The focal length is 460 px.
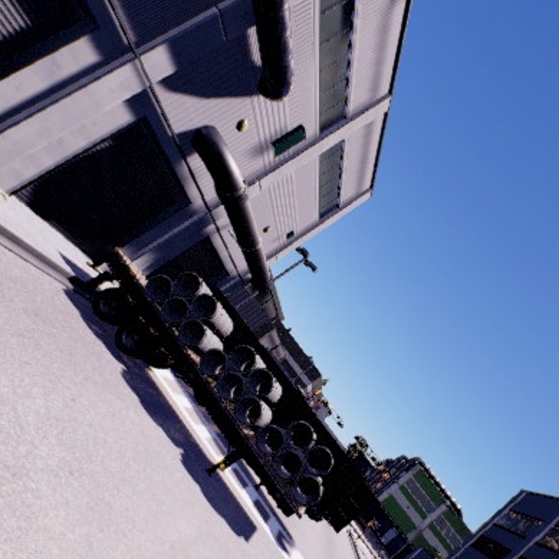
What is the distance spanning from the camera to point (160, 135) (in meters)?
16.1

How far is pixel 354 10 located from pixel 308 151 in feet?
19.7

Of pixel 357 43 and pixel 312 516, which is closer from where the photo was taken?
pixel 312 516

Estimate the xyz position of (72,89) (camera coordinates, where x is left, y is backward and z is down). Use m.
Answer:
(4.99, -13.02, -4.57)

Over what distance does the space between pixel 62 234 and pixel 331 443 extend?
1234 cm

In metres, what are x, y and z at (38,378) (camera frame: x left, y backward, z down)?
(3.90, -8.03, 1.69)

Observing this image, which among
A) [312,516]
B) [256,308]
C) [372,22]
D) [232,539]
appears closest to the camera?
[232,539]

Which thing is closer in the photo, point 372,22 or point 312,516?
point 312,516

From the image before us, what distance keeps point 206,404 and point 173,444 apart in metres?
2.04

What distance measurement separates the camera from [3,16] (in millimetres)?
11403

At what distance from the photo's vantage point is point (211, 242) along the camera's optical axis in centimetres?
2312

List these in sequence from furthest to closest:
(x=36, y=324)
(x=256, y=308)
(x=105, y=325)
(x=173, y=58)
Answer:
(x=256, y=308) > (x=105, y=325) > (x=173, y=58) > (x=36, y=324)

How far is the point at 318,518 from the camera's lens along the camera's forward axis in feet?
58.0

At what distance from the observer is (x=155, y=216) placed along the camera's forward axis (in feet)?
64.4

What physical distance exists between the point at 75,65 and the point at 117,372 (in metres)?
7.57

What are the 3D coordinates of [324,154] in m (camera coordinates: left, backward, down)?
(-2.34, -23.36, -5.95)

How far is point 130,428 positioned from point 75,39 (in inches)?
355

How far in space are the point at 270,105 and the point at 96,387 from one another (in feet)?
40.1

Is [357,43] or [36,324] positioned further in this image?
[357,43]

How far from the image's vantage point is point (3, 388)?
22.5 ft

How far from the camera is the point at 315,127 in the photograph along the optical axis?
20.9 metres

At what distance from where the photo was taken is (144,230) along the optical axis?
1943 centimetres

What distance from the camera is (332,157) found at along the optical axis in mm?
24088
